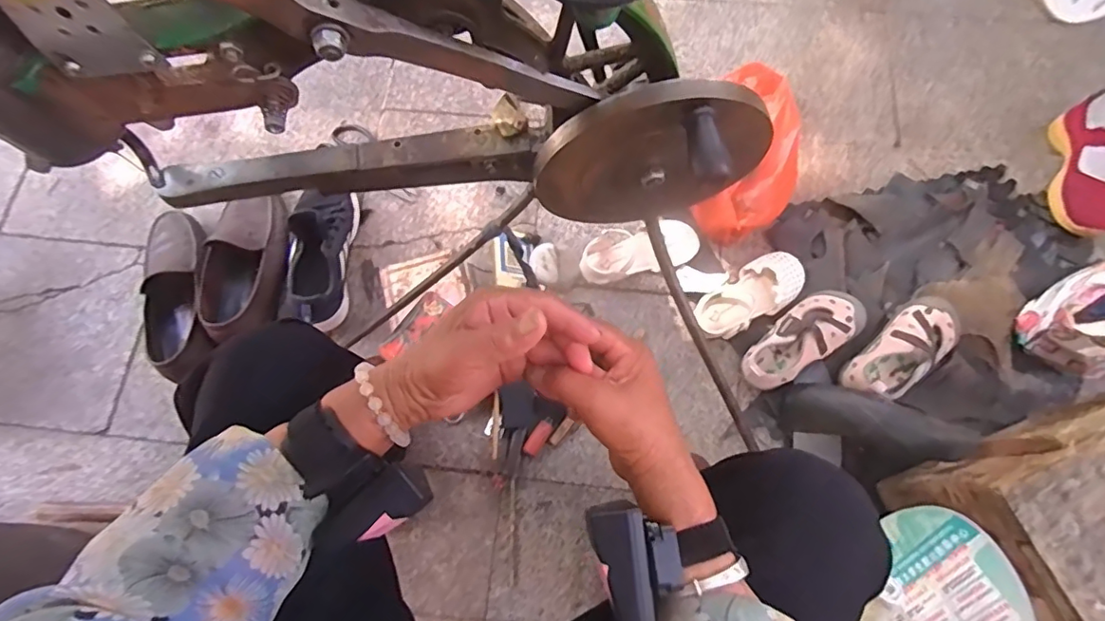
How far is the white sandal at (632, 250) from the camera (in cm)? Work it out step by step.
Edges: (579, 263), (697, 235)
True span across the line of sight: about 18.2 cm
Span in the image = sqrt((697 - 579)^2 + (263 - 235)^2) = 121 px
Focal length: about 550 px
Distance from the camera = focal length * true span / span in the image = 550 * 18.2 / 121 = 82.7 cm
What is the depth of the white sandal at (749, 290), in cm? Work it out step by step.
Edges: (701, 329), (801, 262)
True span across the line of sight: about 17.5 cm
Span in the image = sqrt((801 - 701)^2 + (329 - 262)^2) = 120 px
Distance from the camera = focal length * true span / span in the image = 550 * 17.5 / 120 = 80.2 cm
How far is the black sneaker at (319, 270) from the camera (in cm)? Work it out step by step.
Edges: (342, 193), (323, 332)
True span across the line of sight: about 21.8 cm
Span in the image = sqrt((342 - 323)^2 + (332 - 193)^2) = 140 px
Distance from the camera = focal length * true span / span in the image = 550 * 21.8 / 140 = 85.6 cm
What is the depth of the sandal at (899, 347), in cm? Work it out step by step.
Edges: (948, 302), (865, 392)
True span across the line of sight: about 16.1 cm
Span in the image = sqrt((948 - 865)^2 + (392 - 302)^2) = 122 px
Distance from the camera = focal length * true span / span in the image = 550 * 16.1 / 122 = 72.6 cm
